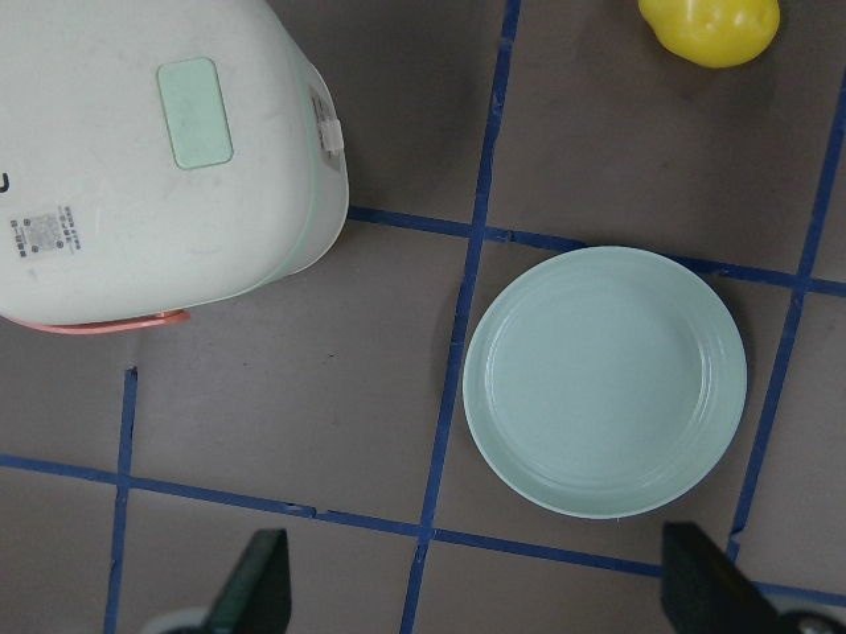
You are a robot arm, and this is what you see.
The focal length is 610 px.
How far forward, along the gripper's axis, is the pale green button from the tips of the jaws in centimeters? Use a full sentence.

The approach depth from the fingertips to the pale green button is about 12 cm.

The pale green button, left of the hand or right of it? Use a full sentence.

Compared with the jaws, the pale green button is off to the left.

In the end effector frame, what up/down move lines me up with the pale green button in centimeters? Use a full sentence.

To bring the jaws onto the pale green button vertically in the wrist view, the gripper should travel 14 cm up.

